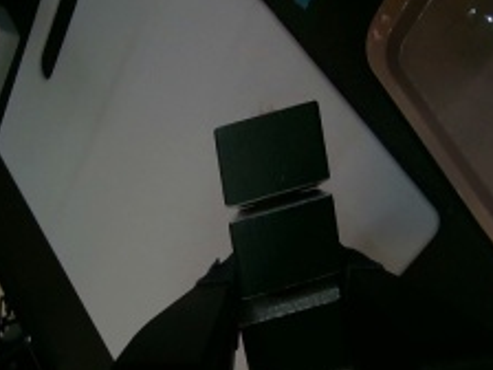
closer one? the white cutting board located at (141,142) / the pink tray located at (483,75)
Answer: Should be the pink tray.
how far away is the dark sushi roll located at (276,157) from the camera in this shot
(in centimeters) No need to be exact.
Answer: 11 cm.
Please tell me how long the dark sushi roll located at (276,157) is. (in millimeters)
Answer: It comes to about 32 mm.
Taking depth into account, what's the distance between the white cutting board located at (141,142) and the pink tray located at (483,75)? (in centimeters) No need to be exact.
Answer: My estimate is 26 cm.
